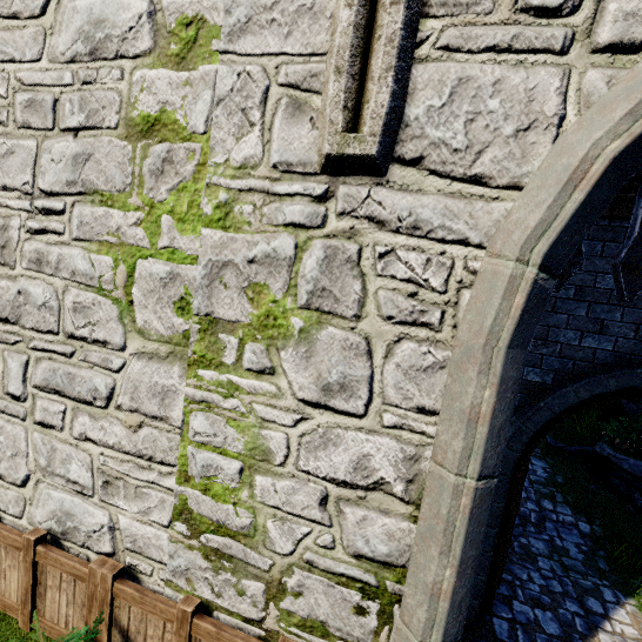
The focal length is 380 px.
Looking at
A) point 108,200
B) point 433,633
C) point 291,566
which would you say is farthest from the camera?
point 108,200

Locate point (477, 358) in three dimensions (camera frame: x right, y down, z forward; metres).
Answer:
(1.05, 0.25, 2.53)

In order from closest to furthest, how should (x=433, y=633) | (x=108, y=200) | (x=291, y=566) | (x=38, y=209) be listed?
(x=433, y=633)
(x=291, y=566)
(x=108, y=200)
(x=38, y=209)

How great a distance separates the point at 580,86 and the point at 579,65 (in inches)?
5.1

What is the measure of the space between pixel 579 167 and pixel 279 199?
2.05 m

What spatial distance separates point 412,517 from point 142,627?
3000 millimetres

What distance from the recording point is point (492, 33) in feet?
8.67

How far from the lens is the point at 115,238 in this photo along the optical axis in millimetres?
3676

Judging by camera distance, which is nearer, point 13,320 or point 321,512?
point 321,512

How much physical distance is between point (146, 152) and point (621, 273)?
13.6 feet

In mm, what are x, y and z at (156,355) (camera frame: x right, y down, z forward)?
(-1589, 343, 3603)

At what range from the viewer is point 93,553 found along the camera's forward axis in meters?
3.98

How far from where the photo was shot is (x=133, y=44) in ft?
11.5

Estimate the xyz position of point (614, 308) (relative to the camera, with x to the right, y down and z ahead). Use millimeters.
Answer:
(3564, -138, 4645)

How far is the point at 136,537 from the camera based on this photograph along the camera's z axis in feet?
12.4

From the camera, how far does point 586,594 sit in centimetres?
598

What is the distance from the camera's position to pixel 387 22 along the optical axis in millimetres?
2707

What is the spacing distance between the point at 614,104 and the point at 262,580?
4.43 metres

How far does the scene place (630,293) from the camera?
2.97 m

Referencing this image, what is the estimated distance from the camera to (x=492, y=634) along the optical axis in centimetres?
494

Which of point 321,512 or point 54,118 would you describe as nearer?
point 321,512

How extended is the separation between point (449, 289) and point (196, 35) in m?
3.03
